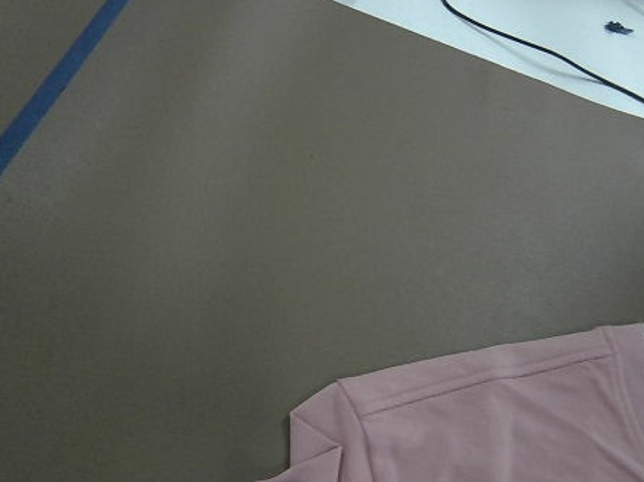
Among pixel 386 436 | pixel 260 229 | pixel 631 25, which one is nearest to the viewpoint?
pixel 386 436

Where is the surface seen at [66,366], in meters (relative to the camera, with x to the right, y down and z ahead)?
(-0.091, 0.045, 0.252)

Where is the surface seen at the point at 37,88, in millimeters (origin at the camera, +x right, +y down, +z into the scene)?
(-128, -69, 313)

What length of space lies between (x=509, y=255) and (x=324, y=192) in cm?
9.4

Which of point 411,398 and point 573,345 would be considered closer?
point 411,398

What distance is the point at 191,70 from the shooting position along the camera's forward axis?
0.338 metres

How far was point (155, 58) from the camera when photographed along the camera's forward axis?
337 millimetres

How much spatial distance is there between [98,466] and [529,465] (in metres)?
0.162

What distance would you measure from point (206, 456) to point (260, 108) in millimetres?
168

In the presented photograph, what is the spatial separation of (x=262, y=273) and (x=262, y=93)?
102 mm

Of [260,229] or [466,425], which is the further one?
[260,229]

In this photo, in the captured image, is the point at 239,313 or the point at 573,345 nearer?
the point at 239,313

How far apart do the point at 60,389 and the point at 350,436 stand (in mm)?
106

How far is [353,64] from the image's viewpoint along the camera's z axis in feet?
1.203

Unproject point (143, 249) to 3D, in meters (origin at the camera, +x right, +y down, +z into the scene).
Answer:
(-0.072, 0.003, 0.283)

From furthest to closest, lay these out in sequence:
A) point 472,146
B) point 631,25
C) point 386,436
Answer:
point 631,25
point 472,146
point 386,436

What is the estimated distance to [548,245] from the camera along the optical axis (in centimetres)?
33.2

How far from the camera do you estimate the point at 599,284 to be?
0.326 metres

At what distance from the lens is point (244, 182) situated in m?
0.311

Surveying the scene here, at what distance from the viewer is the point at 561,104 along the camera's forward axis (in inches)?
15.35

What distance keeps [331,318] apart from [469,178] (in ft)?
0.369

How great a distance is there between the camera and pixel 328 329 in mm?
282

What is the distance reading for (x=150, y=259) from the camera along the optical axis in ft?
0.922
